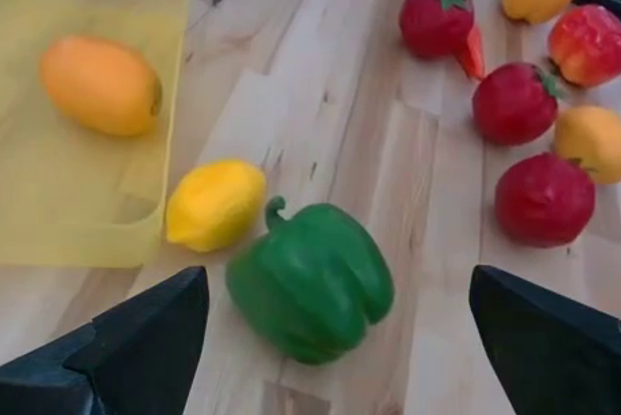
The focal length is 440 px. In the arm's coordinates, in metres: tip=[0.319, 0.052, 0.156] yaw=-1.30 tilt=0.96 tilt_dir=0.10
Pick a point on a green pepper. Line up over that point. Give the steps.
Green pepper: at (309, 277)
Where the gripper would land: (251, 407)
Offset right in the picture ~ 0.016 m
Offset up in the picture ~ 0.046 m
Picture right, in the arm's axes = (cos(yaw), sin(yaw)) = (cos(-1.30), sin(-1.30)) = (0.267, -0.964)
Picture up, in the arm's axes = (-sin(yaw), cos(yaw)) = (0.964, 0.267)
Move = offset right * picture right + offset up * picture up = 0.016 * (0.267, -0.964) + 0.046 * (0.964, 0.267) = (0.049, -0.003) m
New position = tip + move = (0.319, 0.052) + (0.049, -0.003) = (0.368, 0.049) m
Length of the move = sqrt(0.049**2 + (-0.003)**2) = 0.049 m
Lined up before moving (within 0.02 m)? 0.049 >= 0.02, so no
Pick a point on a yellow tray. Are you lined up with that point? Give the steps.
Yellow tray: at (0, 185)
Where the gripper would land: (251, 407)
Offset right in the picture ~ -0.165 m
Offset up in the picture ~ 0.120 m
Picture right, in the arm's axes = (cos(yaw), sin(yaw)) = (cos(-1.30), sin(-1.30)) = (0.267, -0.964)
Picture up, in the arm's axes = (-sin(yaw), cos(yaw)) = (0.964, 0.267)
Move = offset right * picture right + offset up * picture up = -0.165 * (0.267, -0.964) + 0.120 * (0.964, 0.267) = (0.072, 0.191) m
New position = tip + move = (0.319, 0.052) + (0.072, 0.191) = (0.391, 0.243) m
Length of the move = sqrt(0.072**2 + 0.191**2) = 0.204 m
Lined up (within 0.02 m)? 0.204 >= 0.02, so no
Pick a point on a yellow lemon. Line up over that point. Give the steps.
Yellow lemon: at (216, 200)
Where the gripper would land: (251, 407)
Offset right in the picture ~ -0.032 m
Offset up in the picture ~ 0.100 m
Picture right, in the arm's axes = (cos(yaw), sin(yaw)) = (cos(-1.30), sin(-1.30)) = (0.267, -0.964)
Picture up, in the arm's axes = (-sin(yaw), cos(yaw)) = (0.964, 0.267)
Move = offset right * picture right + offset up * picture up = -0.032 * (0.267, -0.964) + 0.100 * (0.964, 0.267) = (0.088, 0.058) m
New position = tip + move = (0.319, 0.052) + (0.088, 0.058) = (0.407, 0.110) m
Length of the move = sqrt(0.088**2 + 0.058**2) = 0.105 m
Lined up before moving (within 0.02 m)? 0.105 >= 0.02, so no
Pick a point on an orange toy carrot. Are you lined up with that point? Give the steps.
Orange toy carrot: at (471, 57)
Where the gripper would land: (251, 407)
Offset right in the picture ~ 0.193 m
Offset up in the picture ~ 0.318 m
Picture right, in the arm's axes = (cos(yaw), sin(yaw)) = (cos(-1.30), sin(-1.30)) = (0.267, -0.964)
Picture up, in the arm's axes = (-sin(yaw), cos(yaw)) = (0.964, 0.267)
Move = offset right * picture right + offset up * picture up = 0.193 * (0.267, -0.964) + 0.318 * (0.964, 0.267) = (0.358, -0.101) m
New position = tip + move = (0.319, 0.052) + (0.358, -0.101) = (0.677, -0.049) m
Length of the move = sqrt(0.358**2 + (-0.101)**2) = 0.372 m
Lined up (within 0.02 m)? 0.372 >= 0.02, so no
